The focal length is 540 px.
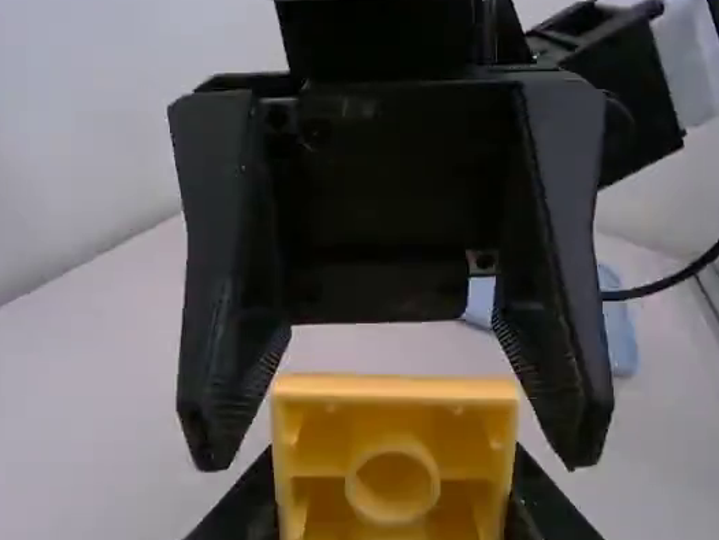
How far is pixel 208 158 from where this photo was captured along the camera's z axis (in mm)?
107

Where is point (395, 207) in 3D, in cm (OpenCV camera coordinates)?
(1.0, -1.7, 14.2)

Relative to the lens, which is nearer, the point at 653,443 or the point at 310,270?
the point at 310,270

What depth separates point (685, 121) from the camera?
20.9 centimetres

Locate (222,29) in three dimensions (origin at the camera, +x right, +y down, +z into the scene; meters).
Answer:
(-0.158, -0.278, 0.625)

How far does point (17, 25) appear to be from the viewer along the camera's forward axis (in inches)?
15.71

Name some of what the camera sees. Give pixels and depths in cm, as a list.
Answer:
- yellow block (395, 450): 6.8 cm

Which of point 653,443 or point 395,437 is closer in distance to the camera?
point 395,437

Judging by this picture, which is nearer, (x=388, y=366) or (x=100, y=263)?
(x=388, y=366)

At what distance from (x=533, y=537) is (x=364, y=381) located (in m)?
0.027

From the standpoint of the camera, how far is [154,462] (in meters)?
0.348

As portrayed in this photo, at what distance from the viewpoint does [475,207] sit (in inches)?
5.58

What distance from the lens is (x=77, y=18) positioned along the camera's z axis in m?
0.443

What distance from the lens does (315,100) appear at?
0.128 meters

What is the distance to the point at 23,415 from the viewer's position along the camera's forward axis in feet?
1.181

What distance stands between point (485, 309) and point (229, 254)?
0.513 meters

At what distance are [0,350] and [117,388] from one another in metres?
0.094

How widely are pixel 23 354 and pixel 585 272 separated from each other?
1.428 feet
